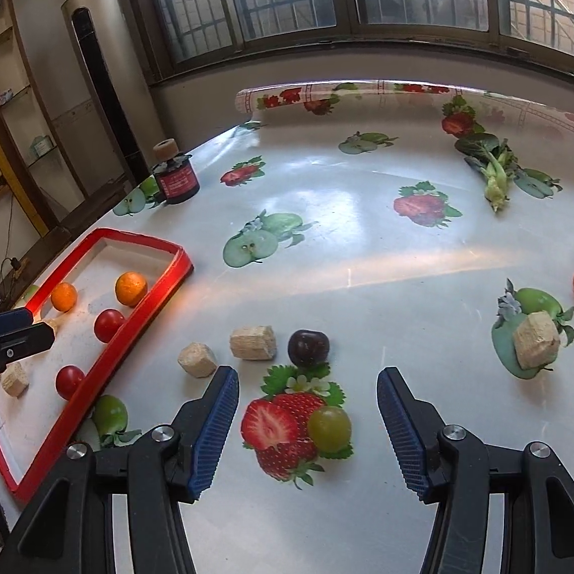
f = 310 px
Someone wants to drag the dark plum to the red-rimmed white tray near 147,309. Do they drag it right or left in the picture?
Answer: left
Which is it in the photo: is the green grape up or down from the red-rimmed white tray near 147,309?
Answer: down
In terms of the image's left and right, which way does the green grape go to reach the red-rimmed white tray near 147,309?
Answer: left
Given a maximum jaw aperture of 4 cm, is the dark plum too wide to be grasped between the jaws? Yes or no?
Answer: no
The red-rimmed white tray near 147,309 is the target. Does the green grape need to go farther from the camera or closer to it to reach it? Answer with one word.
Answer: farther
